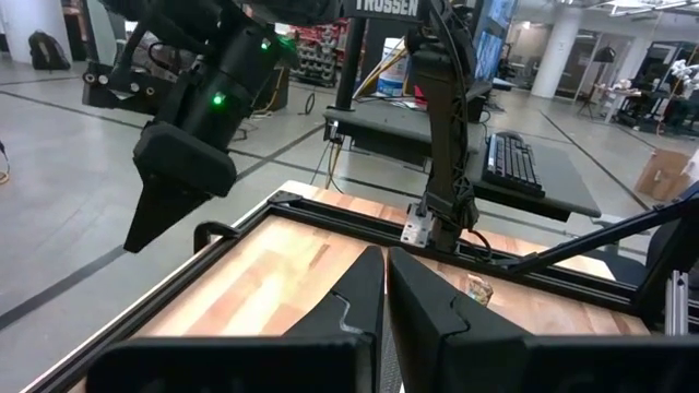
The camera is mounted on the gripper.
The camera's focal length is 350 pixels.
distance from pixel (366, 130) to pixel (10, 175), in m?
About 2.622 m, straight-line.
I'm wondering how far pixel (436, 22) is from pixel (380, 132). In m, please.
Estimated: 0.574 m.
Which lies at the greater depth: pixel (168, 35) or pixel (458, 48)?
That's pixel (458, 48).
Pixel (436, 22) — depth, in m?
Looks like 0.419 m.
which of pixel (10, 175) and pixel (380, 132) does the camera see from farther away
I'd go with pixel (10, 175).
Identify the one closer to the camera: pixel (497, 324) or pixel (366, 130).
Pixel (497, 324), I think.
